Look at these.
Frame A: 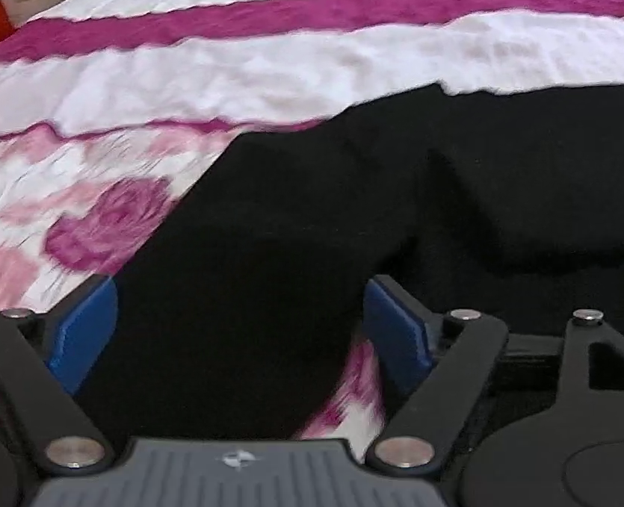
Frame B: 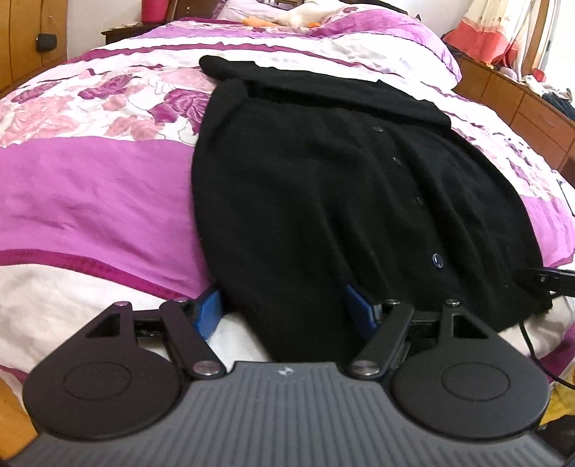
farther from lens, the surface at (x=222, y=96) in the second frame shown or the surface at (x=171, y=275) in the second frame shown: surface at (x=222, y=96) in the second frame shown
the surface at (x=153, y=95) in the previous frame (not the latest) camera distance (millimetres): 470
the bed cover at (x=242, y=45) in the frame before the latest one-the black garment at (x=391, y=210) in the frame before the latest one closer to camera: black garment
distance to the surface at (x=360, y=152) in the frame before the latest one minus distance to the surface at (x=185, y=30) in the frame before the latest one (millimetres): -286
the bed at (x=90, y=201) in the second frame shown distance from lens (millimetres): 148
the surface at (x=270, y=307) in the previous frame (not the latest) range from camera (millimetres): 245
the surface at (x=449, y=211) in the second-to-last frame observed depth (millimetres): 286
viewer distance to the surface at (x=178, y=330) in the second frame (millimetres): 76
